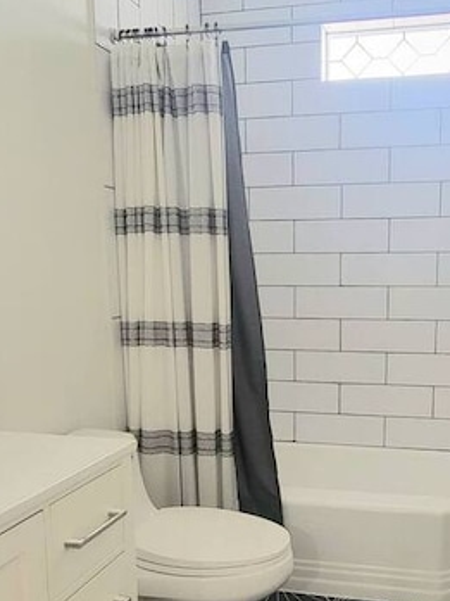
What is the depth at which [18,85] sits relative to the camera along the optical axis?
6.25 feet

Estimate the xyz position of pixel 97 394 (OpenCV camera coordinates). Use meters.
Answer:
(-0.41, 0.32, 2.18)

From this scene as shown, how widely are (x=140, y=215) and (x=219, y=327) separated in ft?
1.51

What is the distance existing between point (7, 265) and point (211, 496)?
3.19 ft

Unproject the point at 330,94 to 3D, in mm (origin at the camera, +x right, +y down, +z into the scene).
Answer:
(475, -871, 2900)

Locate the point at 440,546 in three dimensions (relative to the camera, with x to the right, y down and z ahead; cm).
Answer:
(76, 86, 208)

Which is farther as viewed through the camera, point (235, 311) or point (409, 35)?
point (409, 35)

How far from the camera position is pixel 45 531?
3.29 ft

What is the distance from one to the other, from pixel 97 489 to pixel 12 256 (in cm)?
88

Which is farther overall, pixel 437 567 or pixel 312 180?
pixel 312 180

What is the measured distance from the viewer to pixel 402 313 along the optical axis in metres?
2.78

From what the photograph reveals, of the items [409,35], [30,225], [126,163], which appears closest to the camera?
[30,225]

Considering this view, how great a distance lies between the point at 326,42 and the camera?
293cm

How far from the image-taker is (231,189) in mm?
2210

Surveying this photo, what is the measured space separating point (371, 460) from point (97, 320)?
1370mm

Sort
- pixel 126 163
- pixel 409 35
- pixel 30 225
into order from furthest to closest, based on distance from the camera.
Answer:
1. pixel 409 35
2. pixel 126 163
3. pixel 30 225

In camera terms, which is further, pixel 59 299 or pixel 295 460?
pixel 295 460

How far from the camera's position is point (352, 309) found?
285cm

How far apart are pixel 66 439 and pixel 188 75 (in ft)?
4.50

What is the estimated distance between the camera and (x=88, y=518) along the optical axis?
1117 mm

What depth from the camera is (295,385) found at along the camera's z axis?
2.94m

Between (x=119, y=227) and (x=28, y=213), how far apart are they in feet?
1.45

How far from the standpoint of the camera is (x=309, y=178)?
293 centimetres
